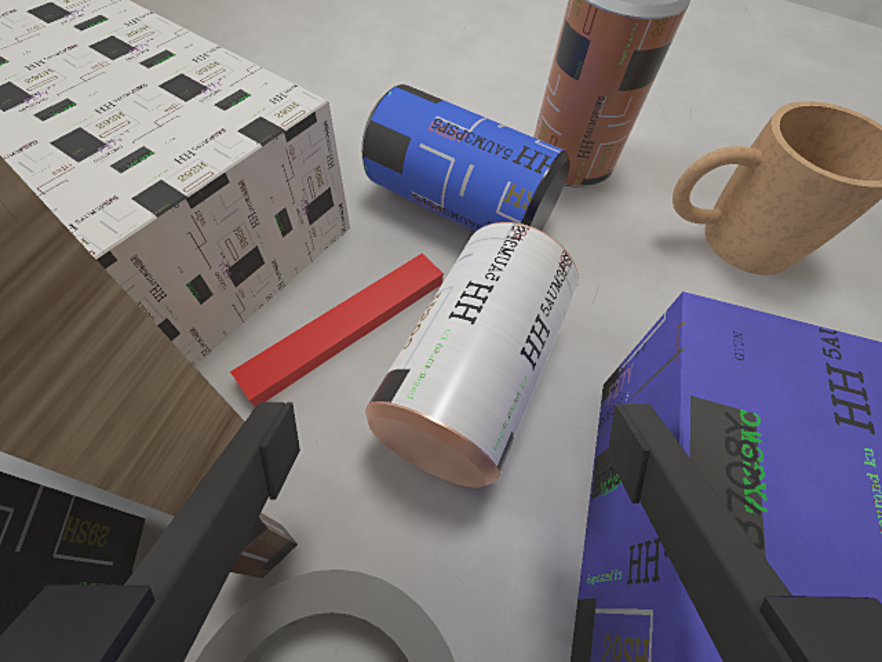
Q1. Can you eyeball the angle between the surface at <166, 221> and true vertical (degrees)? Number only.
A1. 1

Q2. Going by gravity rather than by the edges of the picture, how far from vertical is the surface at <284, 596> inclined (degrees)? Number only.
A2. 90

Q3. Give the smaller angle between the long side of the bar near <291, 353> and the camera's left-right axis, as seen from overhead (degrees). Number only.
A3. 41

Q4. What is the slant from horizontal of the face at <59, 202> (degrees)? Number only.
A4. 0

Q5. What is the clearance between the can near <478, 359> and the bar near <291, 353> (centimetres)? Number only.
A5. 1.6

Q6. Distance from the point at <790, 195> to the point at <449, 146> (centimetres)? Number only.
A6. 19.3

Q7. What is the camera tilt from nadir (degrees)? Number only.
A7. 31

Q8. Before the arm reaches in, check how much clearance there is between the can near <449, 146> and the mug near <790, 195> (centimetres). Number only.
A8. 6.7

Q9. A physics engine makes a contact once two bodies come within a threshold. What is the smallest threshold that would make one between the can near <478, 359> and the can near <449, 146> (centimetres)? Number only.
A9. 1.8

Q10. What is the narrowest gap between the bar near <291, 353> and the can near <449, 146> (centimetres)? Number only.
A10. 3.0

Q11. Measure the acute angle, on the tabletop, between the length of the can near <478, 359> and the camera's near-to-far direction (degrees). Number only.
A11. 21

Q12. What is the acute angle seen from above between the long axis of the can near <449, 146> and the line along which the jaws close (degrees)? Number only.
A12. 31

